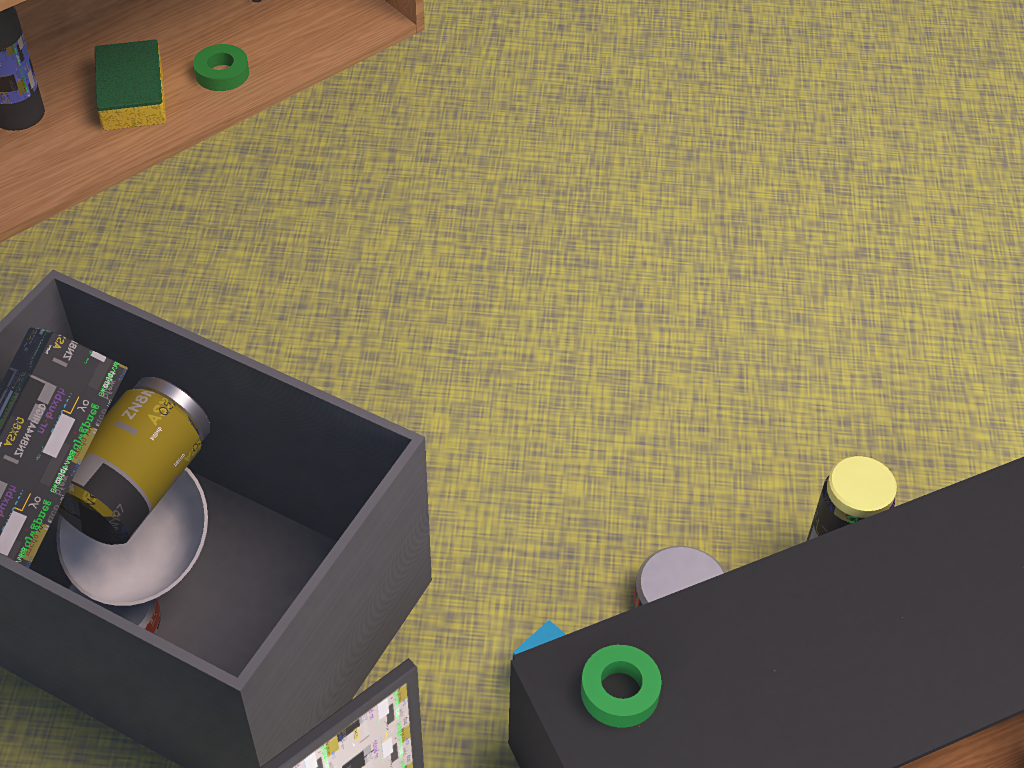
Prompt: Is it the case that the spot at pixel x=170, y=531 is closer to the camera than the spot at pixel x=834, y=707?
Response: no

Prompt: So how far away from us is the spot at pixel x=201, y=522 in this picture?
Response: around 1.34 meters

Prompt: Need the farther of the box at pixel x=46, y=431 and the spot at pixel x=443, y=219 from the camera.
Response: the spot at pixel x=443, y=219

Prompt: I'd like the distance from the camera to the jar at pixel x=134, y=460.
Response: around 1.25 meters

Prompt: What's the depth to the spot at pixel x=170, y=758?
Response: around 1.28 meters

